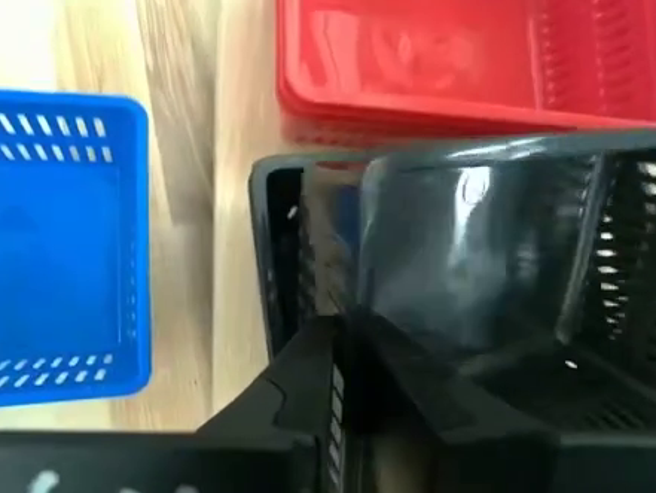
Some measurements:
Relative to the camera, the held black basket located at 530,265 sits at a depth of 0.198 m.
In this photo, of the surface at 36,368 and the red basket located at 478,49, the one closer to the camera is the surface at 36,368.
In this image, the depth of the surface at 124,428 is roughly 0.222 m.
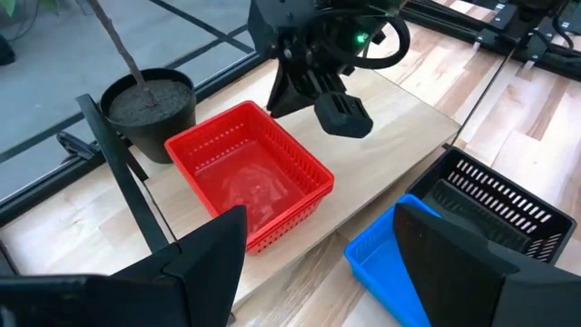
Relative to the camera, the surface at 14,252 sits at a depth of 0.366 m.
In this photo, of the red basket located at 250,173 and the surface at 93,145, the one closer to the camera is the red basket located at 250,173.
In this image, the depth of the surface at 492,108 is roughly 0.526 m.
